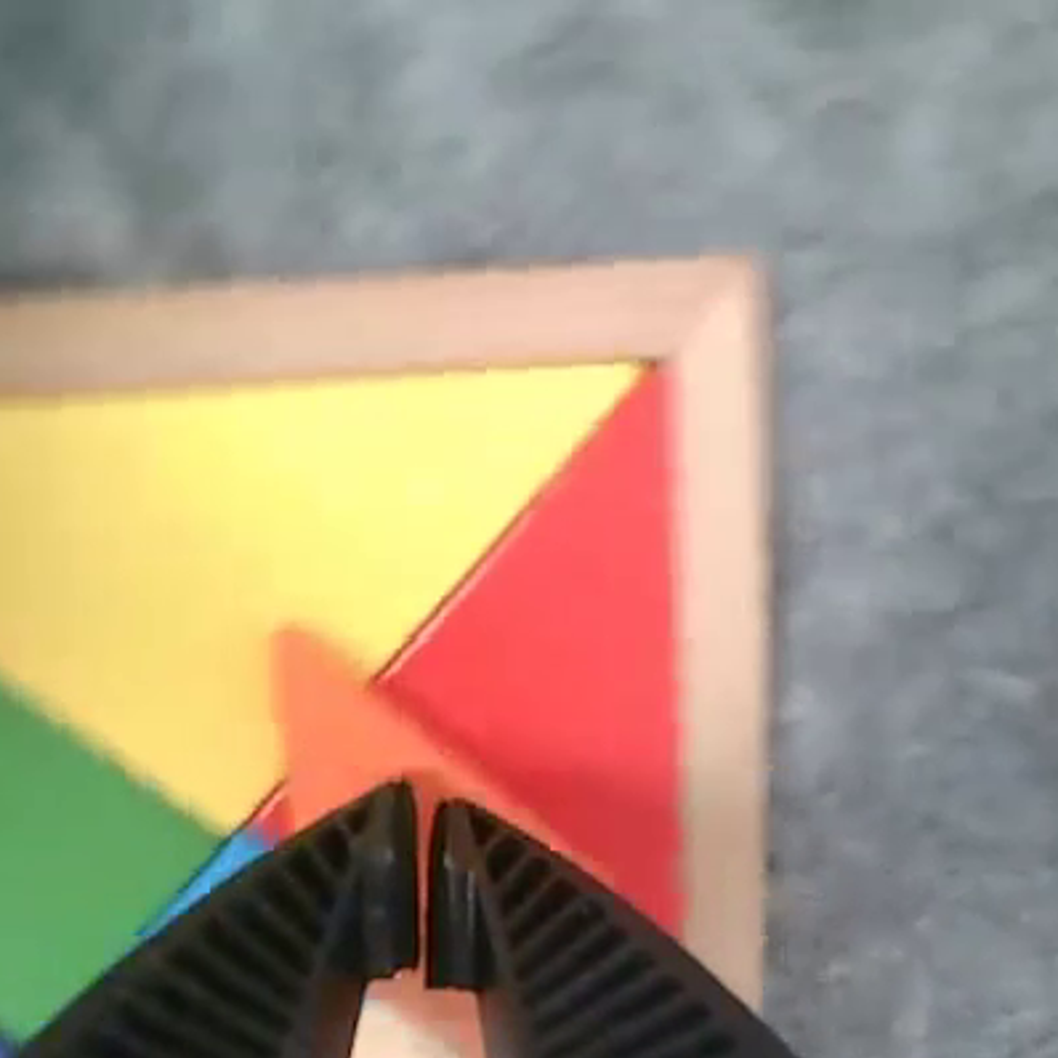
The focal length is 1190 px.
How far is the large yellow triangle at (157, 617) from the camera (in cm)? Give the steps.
True size ≈ 4.3 cm
Edge pixels: (145, 395), (167, 793)
Size in the image = √((167 - 145)² + (793 - 395)²) = 399 px
Distance from the camera = focal length × true size / size in the image = 1190 × 4.3 / 399 = 12.8 cm
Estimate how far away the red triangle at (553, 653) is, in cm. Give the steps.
True size ≈ 3.1 cm
Edge pixels: (399, 657), (673, 651)
Size in the image = √((673 - 399)² + (657 - 651)²) = 274 px
Distance from the camera = focal length × true size / size in the image = 1190 × 3.1 / 274 = 13.5 cm
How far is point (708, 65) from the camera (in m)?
0.129
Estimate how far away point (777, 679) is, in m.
0.147
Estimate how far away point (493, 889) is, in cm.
11.2
